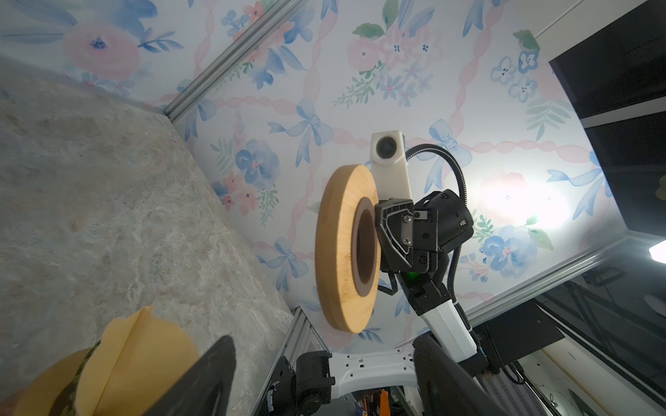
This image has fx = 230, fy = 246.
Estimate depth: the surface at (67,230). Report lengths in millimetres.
about 346 millimetres
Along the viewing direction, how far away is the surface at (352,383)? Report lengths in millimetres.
about 452 millimetres
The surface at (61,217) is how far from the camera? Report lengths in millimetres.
about 347 millimetres
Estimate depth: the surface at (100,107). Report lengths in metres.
about 0.516 metres
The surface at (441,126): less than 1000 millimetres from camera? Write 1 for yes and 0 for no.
1
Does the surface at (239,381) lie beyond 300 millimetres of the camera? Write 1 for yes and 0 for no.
1
